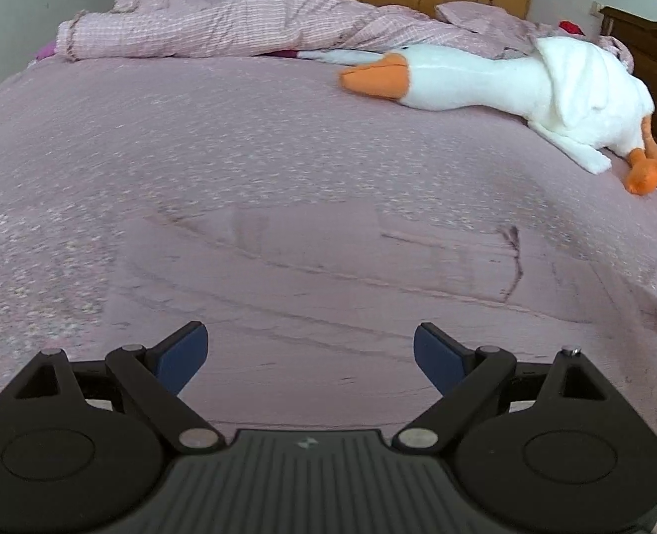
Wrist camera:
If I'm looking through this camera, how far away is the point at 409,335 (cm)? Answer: 25.9 cm
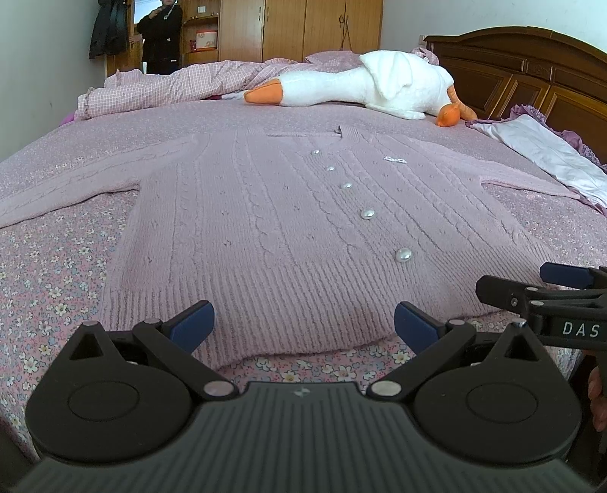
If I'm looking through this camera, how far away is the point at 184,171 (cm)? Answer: 36.5 cm
